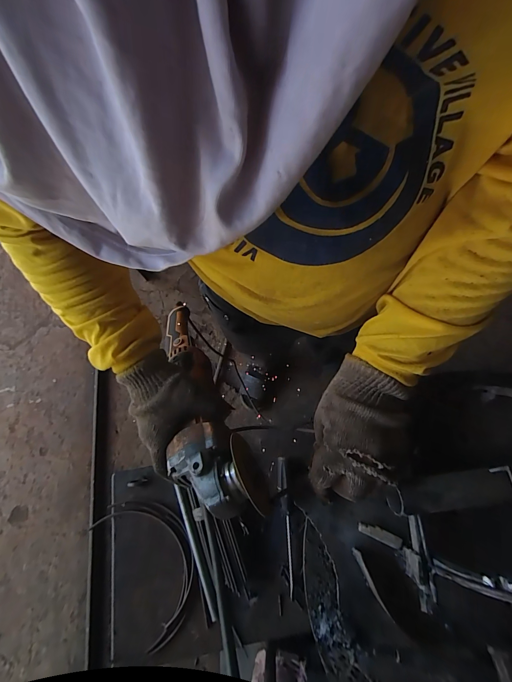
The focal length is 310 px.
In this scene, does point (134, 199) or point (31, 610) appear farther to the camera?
point (31, 610)

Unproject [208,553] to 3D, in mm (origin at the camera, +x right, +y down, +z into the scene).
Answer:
(-88, 397, 570)

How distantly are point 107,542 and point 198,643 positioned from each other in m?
0.63

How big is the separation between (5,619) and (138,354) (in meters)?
1.34

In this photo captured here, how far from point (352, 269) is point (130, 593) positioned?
26.74 inches

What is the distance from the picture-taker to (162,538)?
0.59 meters

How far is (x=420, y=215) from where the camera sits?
0.23m

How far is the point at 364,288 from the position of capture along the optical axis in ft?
0.90

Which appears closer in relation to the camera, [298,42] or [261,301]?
[298,42]

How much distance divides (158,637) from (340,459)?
1.825 ft

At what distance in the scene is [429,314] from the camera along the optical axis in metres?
0.26

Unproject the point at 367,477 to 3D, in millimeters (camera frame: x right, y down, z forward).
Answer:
(102, 125, 279)

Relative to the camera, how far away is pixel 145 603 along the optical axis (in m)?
0.55

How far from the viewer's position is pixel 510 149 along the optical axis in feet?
0.66

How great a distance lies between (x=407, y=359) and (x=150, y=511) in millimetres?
564

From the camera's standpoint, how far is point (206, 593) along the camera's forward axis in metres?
0.56

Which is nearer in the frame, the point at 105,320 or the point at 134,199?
the point at 134,199

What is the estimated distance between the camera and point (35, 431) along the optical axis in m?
1.17

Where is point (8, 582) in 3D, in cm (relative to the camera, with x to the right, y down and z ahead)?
(-84.6, 82.5, 104.3)

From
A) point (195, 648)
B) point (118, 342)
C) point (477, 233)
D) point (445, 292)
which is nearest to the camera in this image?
point (477, 233)

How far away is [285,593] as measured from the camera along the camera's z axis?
57.6 cm

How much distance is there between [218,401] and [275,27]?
1.025 feet

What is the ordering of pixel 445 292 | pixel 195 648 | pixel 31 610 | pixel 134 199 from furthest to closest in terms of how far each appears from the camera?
pixel 31 610
pixel 195 648
pixel 445 292
pixel 134 199
